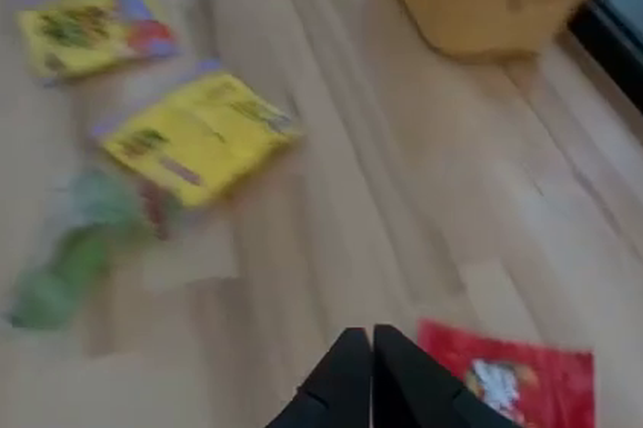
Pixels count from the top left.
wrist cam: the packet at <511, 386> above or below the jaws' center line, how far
Down by 2.3 in
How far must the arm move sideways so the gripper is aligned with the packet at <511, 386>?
Right by 2.7 in
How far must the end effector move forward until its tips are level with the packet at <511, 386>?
2.8 in
